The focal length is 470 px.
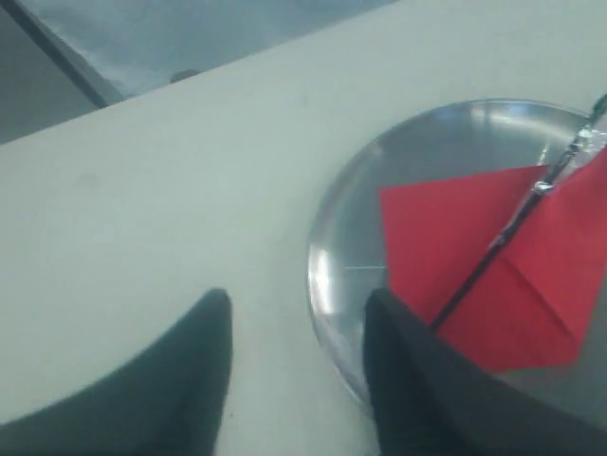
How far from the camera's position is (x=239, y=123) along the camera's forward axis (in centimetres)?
44.5

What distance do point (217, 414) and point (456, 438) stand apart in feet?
0.205

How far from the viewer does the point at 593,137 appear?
1.134 ft

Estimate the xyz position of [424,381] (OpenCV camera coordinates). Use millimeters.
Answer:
(19, 27, 73)

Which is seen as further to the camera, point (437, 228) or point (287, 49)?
point (287, 49)

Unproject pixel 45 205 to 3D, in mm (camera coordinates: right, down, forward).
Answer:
(-240, -1, 443)

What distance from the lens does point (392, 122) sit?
1.341ft

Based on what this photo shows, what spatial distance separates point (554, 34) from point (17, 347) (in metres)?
0.525

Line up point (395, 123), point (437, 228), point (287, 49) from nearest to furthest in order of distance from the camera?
point (437, 228)
point (395, 123)
point (287, 49)

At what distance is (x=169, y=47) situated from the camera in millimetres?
749

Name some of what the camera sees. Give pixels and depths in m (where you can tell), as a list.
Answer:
- tray [456, 139]: 0.368 m
- dark stand bar [57, 53]

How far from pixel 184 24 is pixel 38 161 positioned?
1.121 feet

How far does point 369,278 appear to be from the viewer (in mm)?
340

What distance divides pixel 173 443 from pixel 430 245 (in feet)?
0.974

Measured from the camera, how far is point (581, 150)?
342 mm

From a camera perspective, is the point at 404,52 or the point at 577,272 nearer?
the point at 577,272

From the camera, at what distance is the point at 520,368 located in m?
0.299

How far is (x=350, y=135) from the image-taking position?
41.2cm
